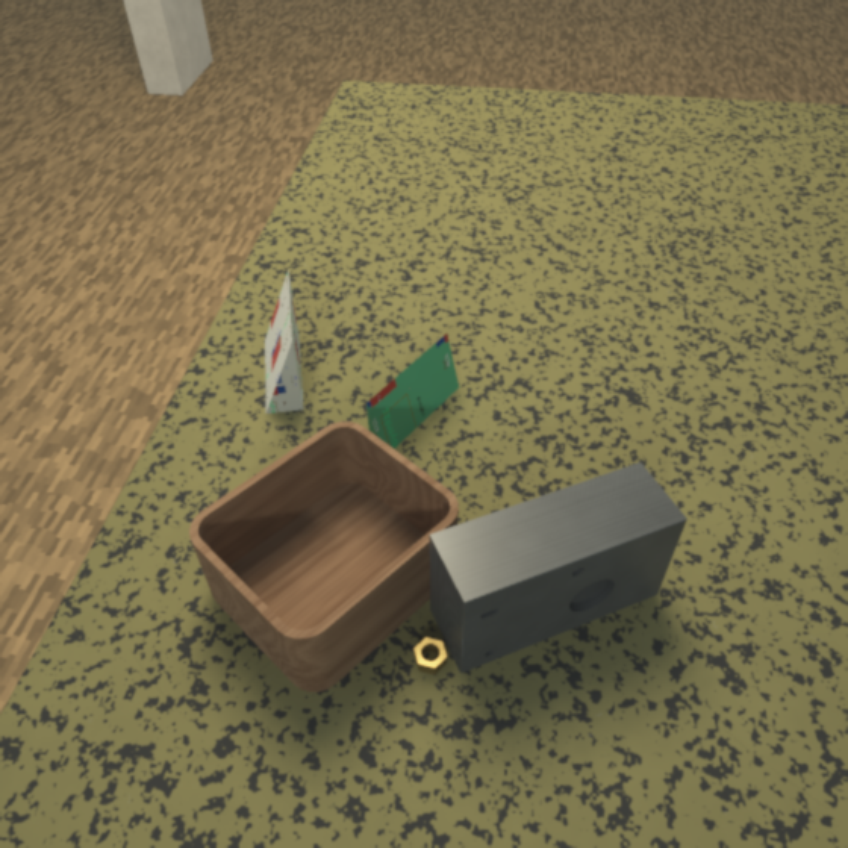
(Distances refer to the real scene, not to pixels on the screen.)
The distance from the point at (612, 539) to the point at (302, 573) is 221 millimeters.
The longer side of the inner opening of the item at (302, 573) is 135 millimeters.
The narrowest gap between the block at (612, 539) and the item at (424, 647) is 4 millimeters.
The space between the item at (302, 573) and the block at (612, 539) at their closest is 6 millimeters.
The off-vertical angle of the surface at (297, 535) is 90°.
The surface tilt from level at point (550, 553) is 0°.
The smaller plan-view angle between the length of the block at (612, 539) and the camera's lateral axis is 22°.
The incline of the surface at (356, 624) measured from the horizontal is 90°.
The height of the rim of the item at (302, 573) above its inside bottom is 64 millimeters.
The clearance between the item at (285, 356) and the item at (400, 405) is 79 millimeters.
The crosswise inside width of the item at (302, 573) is 115 millimeters.
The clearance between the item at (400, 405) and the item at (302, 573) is 31 millimeters.
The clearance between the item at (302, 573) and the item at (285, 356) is 94 millimeters.
